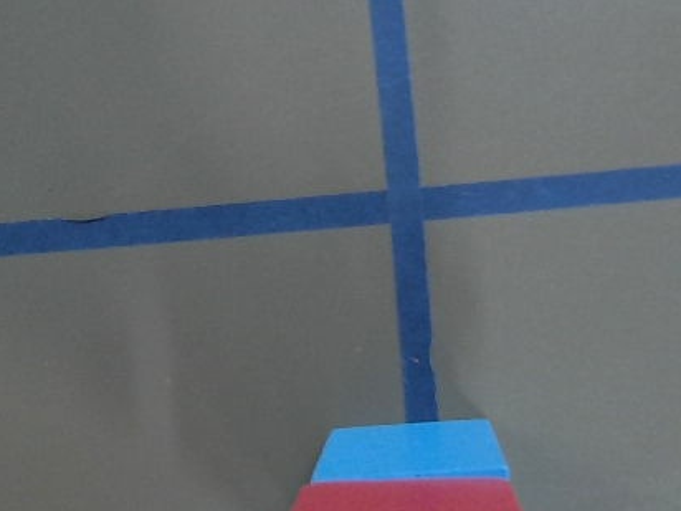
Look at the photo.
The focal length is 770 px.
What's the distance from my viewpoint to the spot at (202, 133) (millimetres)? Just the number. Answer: 234
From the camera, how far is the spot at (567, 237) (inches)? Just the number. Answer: 8.9
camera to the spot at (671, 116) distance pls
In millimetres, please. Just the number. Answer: 222
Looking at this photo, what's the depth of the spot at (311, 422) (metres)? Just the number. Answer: 0.235
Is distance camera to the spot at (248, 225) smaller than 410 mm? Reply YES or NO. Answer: YES
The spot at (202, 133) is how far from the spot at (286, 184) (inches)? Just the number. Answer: 1.2
